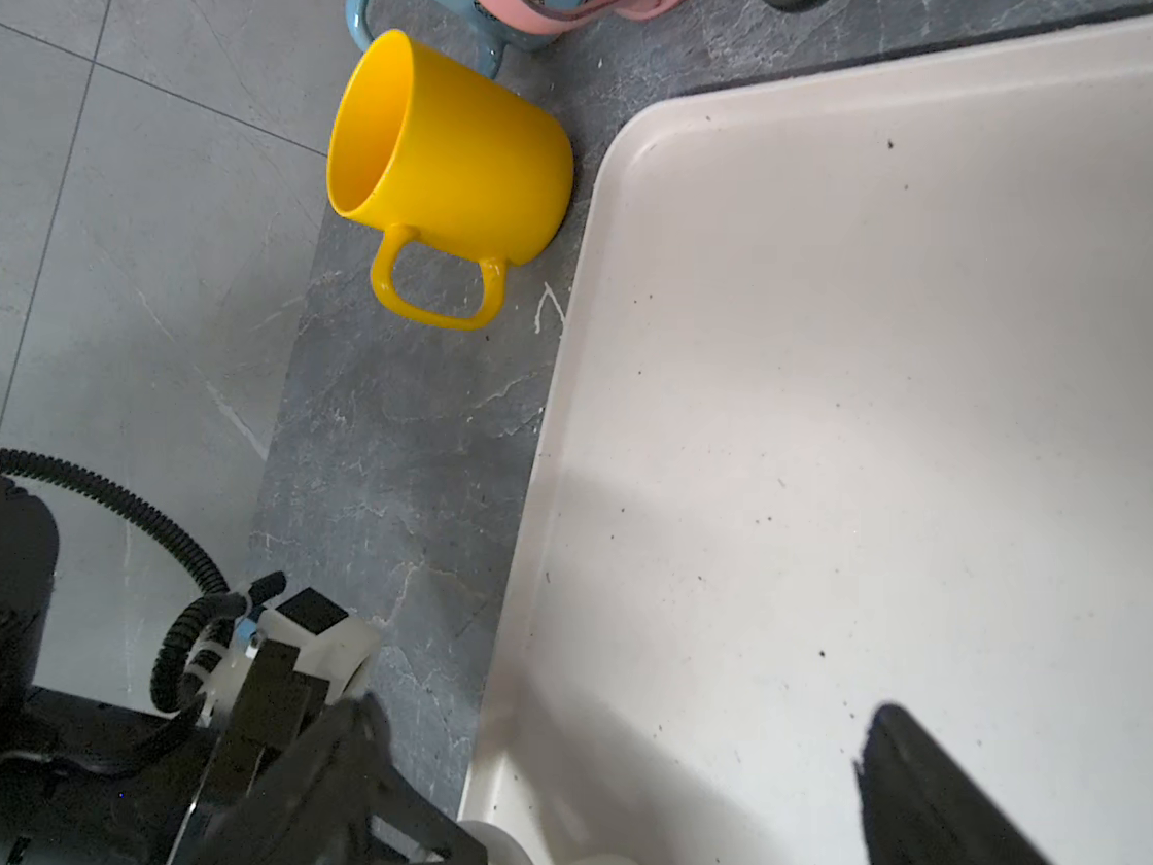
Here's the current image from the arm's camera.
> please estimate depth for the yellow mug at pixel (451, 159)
300 mm
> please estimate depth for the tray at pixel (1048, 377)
186 mm
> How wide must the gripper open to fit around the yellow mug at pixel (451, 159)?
115 mm
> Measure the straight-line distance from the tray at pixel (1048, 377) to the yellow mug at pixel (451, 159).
234 mm
